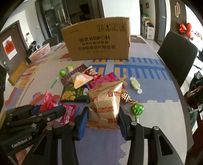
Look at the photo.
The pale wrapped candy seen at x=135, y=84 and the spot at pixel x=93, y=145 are sixteen centimetres apart.
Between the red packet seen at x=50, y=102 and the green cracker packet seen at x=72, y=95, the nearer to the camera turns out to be the red packet.
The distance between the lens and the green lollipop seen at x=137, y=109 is thirteen centimetres.
